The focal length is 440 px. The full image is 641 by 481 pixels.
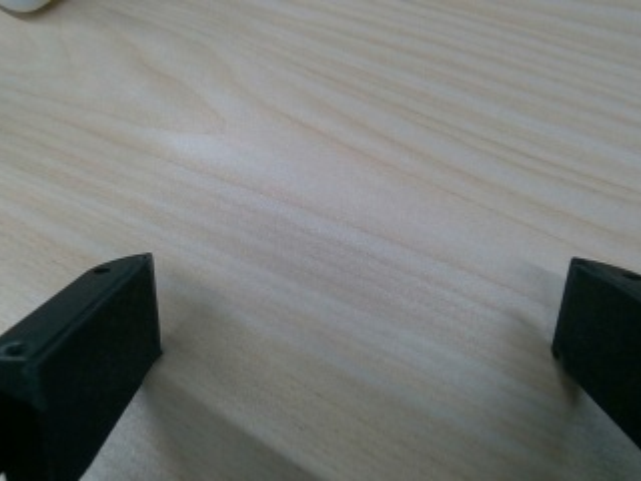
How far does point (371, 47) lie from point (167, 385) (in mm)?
120

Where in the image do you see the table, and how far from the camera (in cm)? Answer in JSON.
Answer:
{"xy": [359, 171], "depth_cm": 12.1}

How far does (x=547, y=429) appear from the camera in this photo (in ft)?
0.296

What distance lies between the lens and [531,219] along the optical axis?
0.114 m

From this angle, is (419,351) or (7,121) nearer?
(419,351)

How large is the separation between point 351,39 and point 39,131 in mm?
102

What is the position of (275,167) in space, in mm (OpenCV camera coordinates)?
(-13, -20, 121)

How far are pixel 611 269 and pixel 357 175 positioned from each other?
64 millimetres

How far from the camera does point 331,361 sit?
0.096 meters

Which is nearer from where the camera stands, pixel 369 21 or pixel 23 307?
pixel 23 307

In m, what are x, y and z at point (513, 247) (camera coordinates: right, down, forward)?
(0.049, 0.002, 0.110)

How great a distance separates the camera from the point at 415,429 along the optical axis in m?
0.090

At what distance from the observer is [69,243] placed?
108mm

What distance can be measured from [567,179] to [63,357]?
125 millimetres

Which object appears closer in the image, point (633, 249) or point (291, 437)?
point (291, 437)

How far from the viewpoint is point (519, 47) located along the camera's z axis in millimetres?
146

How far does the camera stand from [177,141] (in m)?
0.124

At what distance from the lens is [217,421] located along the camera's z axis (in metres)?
0.090
